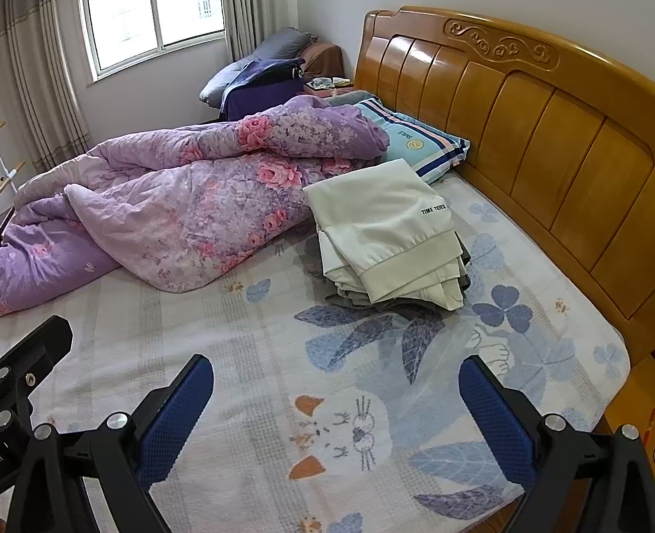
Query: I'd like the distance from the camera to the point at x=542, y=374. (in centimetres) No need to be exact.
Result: ~52 cm
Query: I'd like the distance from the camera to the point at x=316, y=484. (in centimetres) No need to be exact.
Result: ~43 cm
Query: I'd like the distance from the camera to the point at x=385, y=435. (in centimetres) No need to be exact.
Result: ~49 cm
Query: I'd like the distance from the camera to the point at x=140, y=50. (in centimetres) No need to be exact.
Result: ~220 cm
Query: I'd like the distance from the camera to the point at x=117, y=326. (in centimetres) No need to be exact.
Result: ~63 cm
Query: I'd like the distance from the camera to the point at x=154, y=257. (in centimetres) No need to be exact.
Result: ~72 cm
